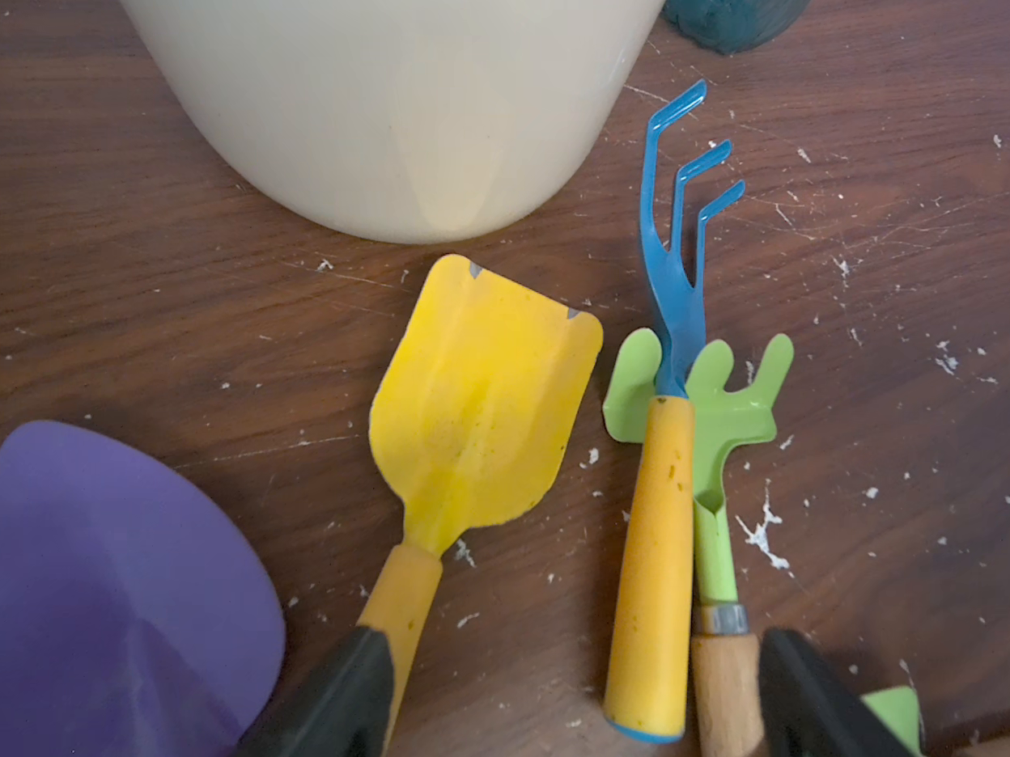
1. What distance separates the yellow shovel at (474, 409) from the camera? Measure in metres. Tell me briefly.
0.196 metres.
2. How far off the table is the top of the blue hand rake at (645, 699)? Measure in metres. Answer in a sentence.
It reaches 0.034 metres.
